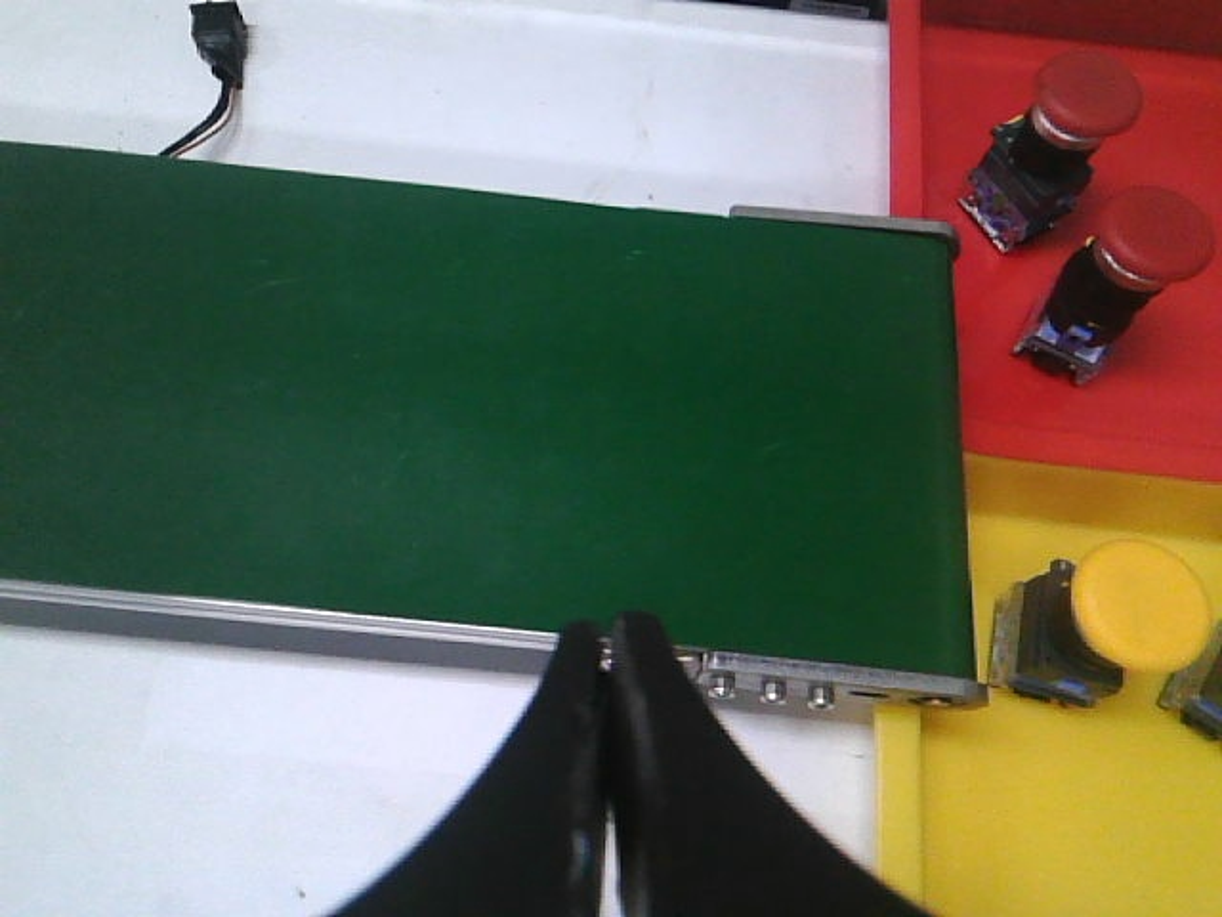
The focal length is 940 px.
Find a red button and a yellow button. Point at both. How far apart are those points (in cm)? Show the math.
Red button: pixel (1089, 94), depth ≈ 34.4 cm
Yellow button: pixel (1142, 616), depth ≈ 26.7 cm
Offset in the image plane ≈ 17.6 cm
Depth offset = 34.4 - 26.7 = 7.7 cm
Total distance = √(offset in the image plane² + depth offset²) = √(17.6² + 7.7²) = 19.2 cm
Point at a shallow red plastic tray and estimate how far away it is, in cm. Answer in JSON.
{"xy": [1148, 419], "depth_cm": 37.8}
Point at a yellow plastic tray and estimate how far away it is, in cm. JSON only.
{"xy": [1020, 807], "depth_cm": 31.6}
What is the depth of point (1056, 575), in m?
0.309
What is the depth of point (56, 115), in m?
0.419
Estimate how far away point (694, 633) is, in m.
0.270
